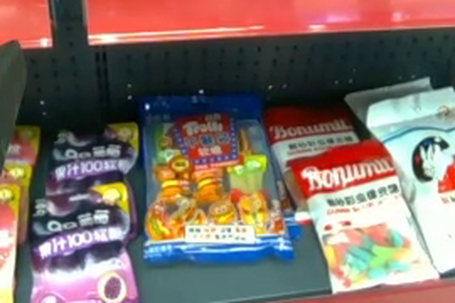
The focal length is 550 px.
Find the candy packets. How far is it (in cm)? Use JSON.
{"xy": [203, 180], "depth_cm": 64.6}
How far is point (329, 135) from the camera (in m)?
0.718
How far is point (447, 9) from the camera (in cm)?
30.7
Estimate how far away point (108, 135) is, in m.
0.709
